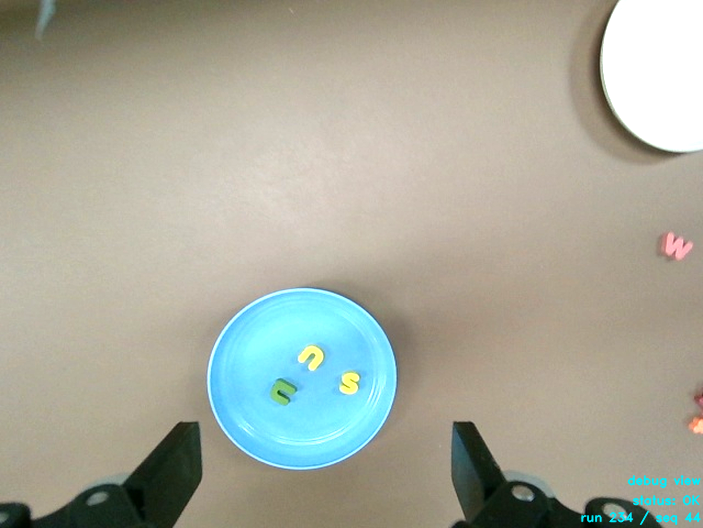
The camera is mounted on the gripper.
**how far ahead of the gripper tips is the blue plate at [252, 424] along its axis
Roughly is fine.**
Around 29 cm forward.

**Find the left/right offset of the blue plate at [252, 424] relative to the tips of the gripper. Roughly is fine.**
Probably 10 cm left.

